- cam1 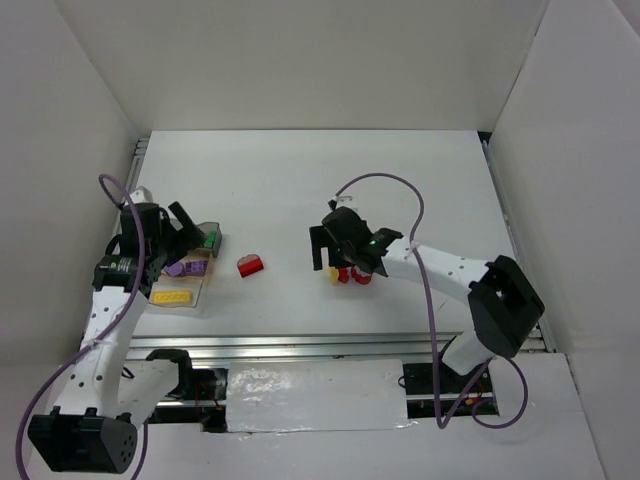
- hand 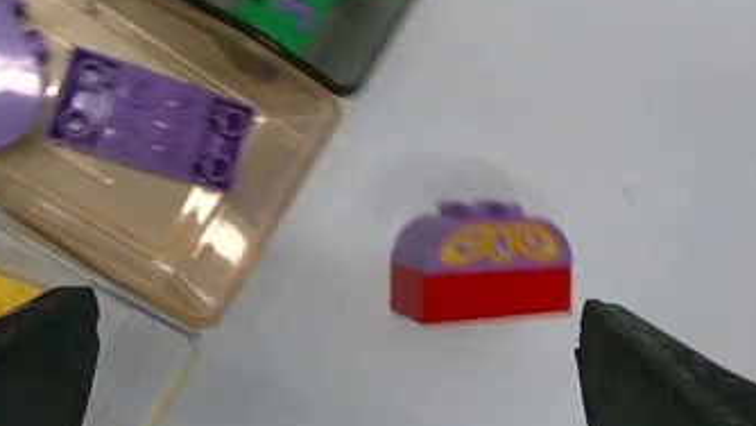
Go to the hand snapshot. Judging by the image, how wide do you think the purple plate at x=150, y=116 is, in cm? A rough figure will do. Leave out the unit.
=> 3
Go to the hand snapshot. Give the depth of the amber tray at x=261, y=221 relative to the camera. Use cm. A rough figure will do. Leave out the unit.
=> 27
